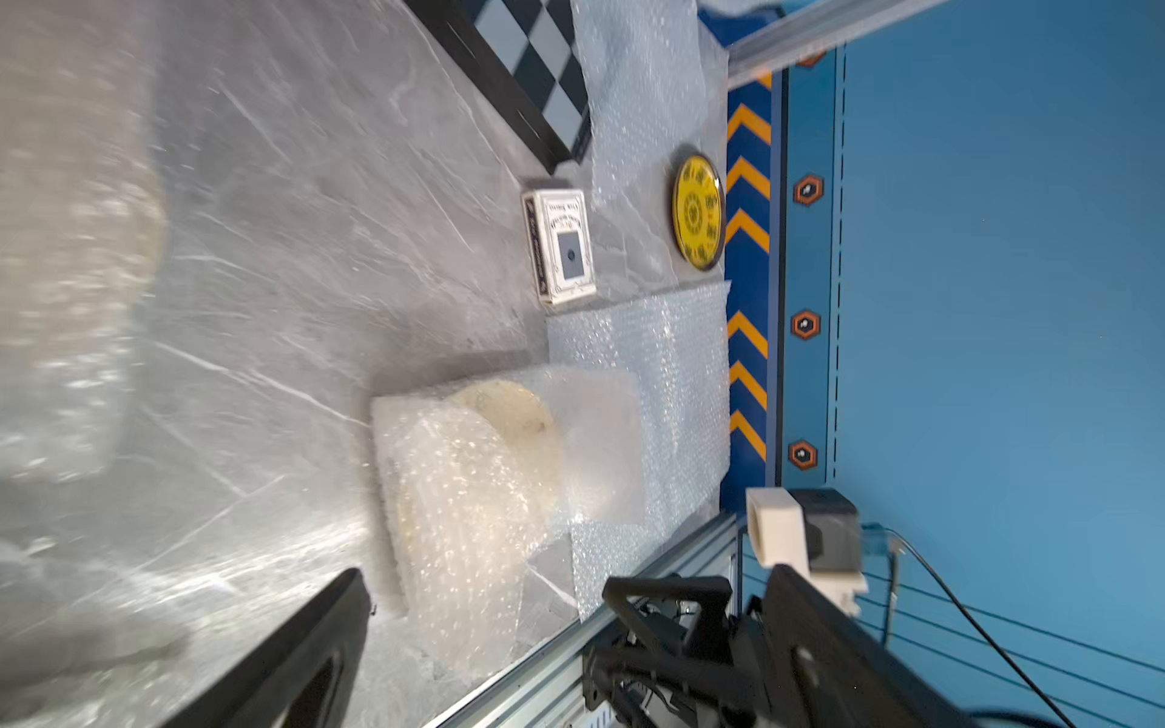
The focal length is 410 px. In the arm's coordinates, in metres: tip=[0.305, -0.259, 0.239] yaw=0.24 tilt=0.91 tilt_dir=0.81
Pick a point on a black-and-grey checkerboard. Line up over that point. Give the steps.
Black-and-grey checkerboard: at (523, 31)
Spot straight below the gripper: (301, 440)
Error right in the picture ~ 0.140 m
Error up in the picture ~ 0.276 m
Picture right, in the arm's axes = (cos(yaw), sin(yaw)) = (cos(0.24), sin(0.24)) = (0.971, 0.238)
Picture up, in the arm's axes = (-sin(yaw), cos(yaw)) = (-0.238, 0.971)
Move = error right * picture right + error up * picture up = 0.140 * (0.971, 0.238) + 0.276 * (-0.238, 0.971) = (0.070, 0.301) m
Target = tip + move = (0.305, -0.259) + (0.070, 0.301) = (0.375, 0.042) m
Distance to move = sqrt(0.070**2 + 0.301**2) = 0.309 m
Lined up to begin with (within 0.02 m)? 0.309 >= 0.02, so no
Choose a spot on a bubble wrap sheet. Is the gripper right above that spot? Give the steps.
Bubble wrap sheet: at (661, 337)
Spot straight below the gripper: (301, 440)
Error right in the picture ~ 0.391 m
Error up in the picture ~ 0.062 m
Picture right, in the arm's axes = (cos(yaw), sin(yaw)) = (cos(0.24), sin(0.24)) = (0.971, 0.238)
Picture up, in the arm's axes = (-sin(yaw), cos(yaw)) = (-0.238, 0.971)
Move = error right * picture right + error up * picture up = 0.391 * (0.971, 0.238) + 0.062 * (-0.238, 0.971) = (0.365, 0.153) m
Target = tip + move = (0.305, -0.259) + (0.365, 0.153) = (0.670, -0.106) m
Distance to move = sqrt(0.365**2 + 0.153**2) = 0.396 m
Lined up (within 0.02 m)? 0.396 >= 0.02, so no
